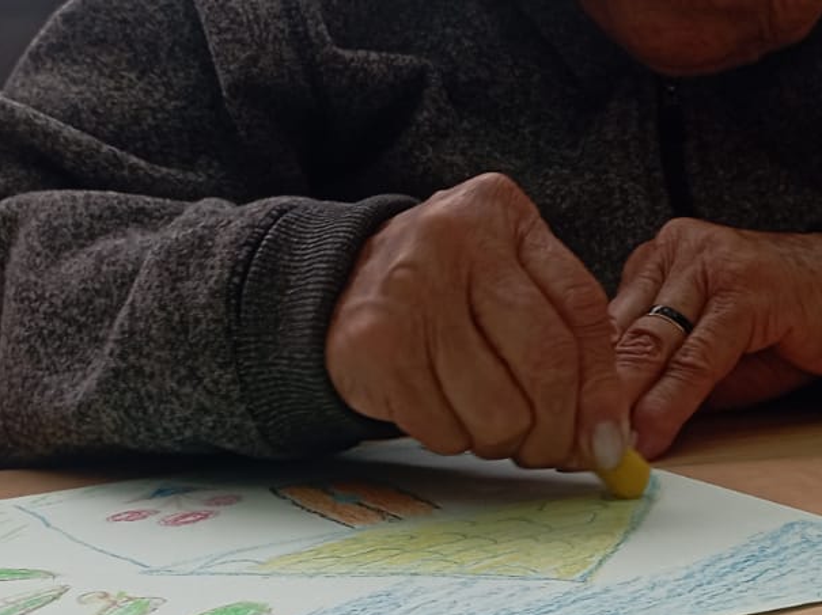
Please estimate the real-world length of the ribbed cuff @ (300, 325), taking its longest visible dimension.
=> Tip to tip, the ribbed cuff @ (300, 325) measures about 0.096 m.
